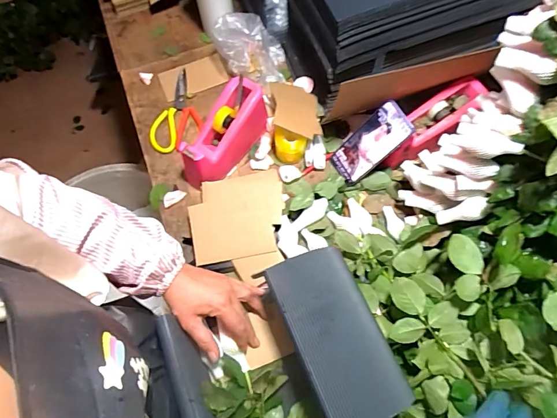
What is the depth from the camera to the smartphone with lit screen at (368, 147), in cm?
70.3
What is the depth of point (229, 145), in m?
0.68
